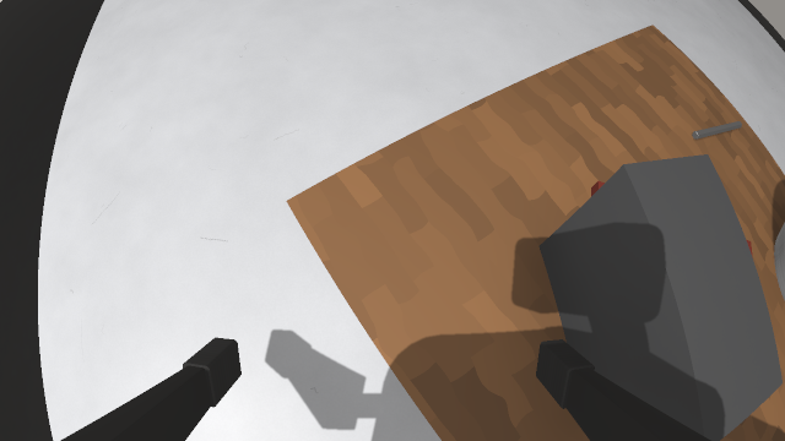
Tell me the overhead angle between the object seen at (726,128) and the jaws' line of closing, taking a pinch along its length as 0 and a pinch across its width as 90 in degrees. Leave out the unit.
17
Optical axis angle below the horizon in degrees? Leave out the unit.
66
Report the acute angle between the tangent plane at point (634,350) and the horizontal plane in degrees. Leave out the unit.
90
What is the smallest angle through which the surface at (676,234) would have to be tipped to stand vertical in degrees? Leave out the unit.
90
